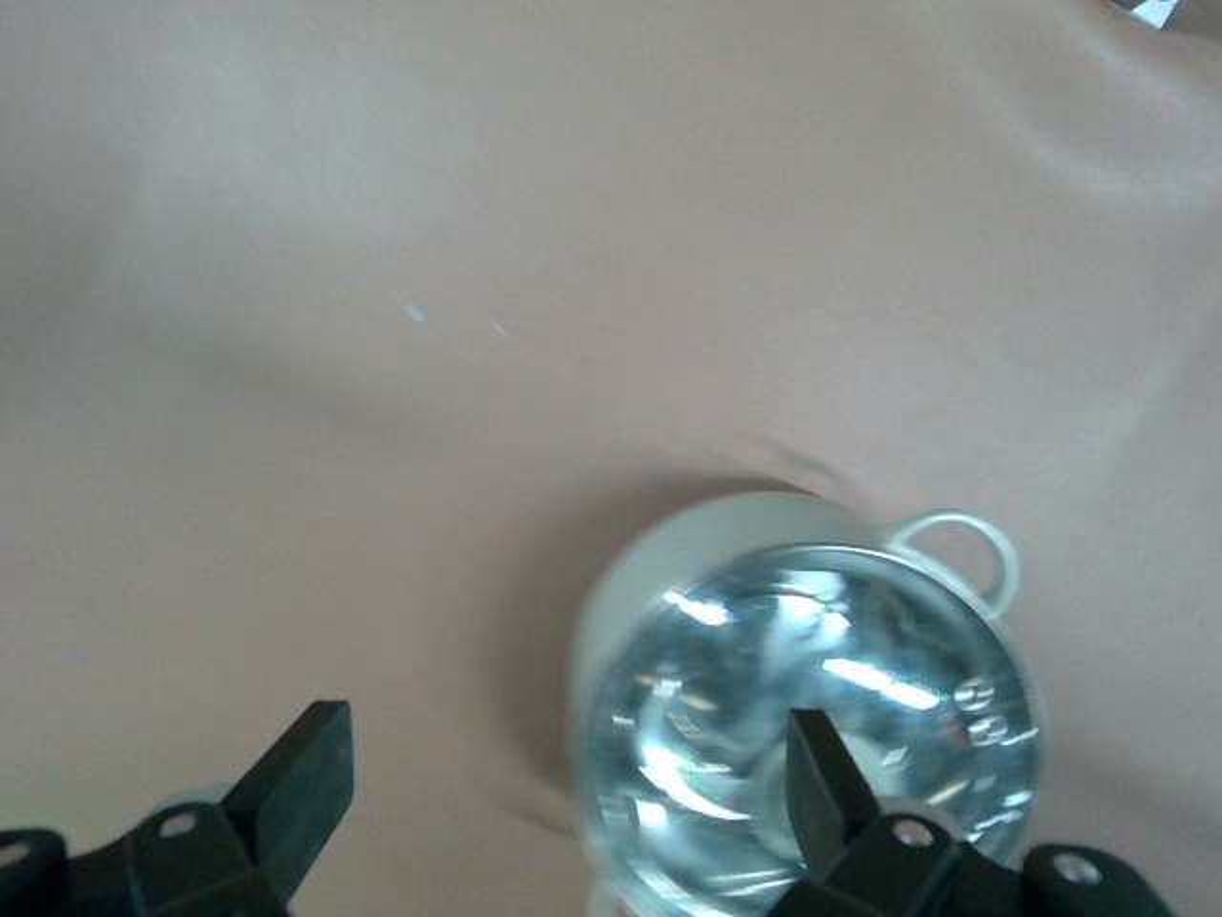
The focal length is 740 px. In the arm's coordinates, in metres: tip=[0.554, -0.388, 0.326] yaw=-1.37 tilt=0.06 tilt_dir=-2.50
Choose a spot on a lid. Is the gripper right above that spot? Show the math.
Lid: pixel (846, 631)
Spot straight below the gripper: (590, 492)
Error right in the image ~ 0.147 m
Error up in the image ~ -0.071 m
Image right, in the arm's axes = (cos(yaw), sin(yaw)) = (cos(-1.37), sin(-1.37)) = (0.199, -0.980)
Image up, in the arm's axes = (-sin(yaw), cos(yaw)) = (0.980, 0.199)
Move = error right * image right + error up * image up = 0.147 * (0.199, -0.980) + (-0.071) * (0.980, 0.199) = (-0.040, -0.158) m
New position = tip + move = (0.554, -0.388) + (-0.040, -0.158) = (0.514, -0.546) m
Length of the move = sqrt((-0.040)**2 + (-0.158)**2) = 0.163 m
Lined up (within 0.02 m)? 0.163 >= 0.02, so no
